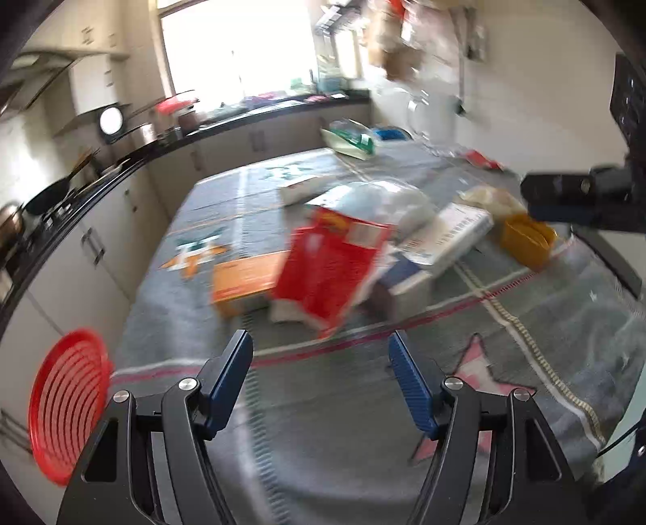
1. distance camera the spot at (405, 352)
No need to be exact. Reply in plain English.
The depth of the spot at (405, 352) is 9 cm.
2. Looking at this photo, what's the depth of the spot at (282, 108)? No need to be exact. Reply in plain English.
The image puts the spot at (282, 108) at a depth of 121 cm.
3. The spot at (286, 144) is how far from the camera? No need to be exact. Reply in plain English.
The camera sees the spot at (286, 144) at a depth of 134 cm.
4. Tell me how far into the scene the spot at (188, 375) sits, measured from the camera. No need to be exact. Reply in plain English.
The depth of the spot at (188, 375) is 16 cm.
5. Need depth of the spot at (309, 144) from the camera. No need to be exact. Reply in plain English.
Seen from the camera, the spot at (309, 144) lies at a depth of 137 cm.
